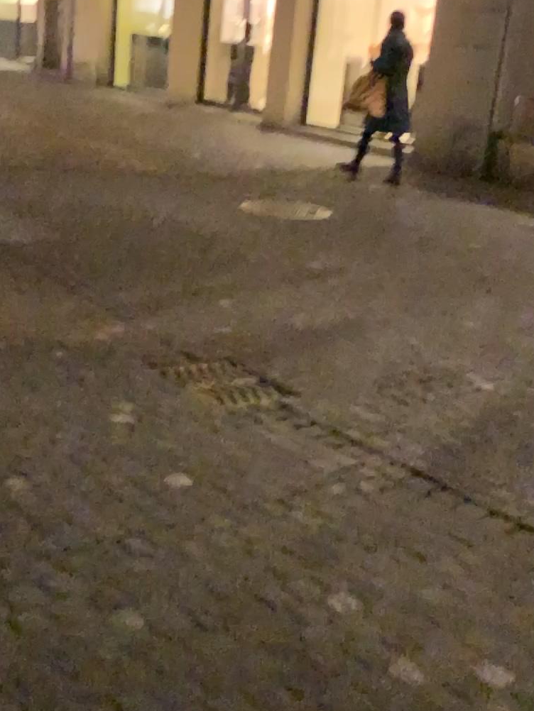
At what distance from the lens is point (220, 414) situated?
4001mm

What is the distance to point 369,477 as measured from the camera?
355cm

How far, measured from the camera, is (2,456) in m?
3.37

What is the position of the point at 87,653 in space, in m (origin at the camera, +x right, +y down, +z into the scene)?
(-0.38, 0.63, 2.34)

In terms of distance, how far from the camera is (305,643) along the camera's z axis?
8.18ft

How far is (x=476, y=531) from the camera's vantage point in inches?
127

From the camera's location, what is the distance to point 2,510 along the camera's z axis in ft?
9.86

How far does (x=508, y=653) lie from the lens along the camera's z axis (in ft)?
8.38

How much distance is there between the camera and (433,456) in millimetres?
3783

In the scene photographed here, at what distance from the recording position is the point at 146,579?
2.71 metres

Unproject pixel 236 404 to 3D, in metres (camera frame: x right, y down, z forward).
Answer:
(-0.11, 0.18, 4.12)
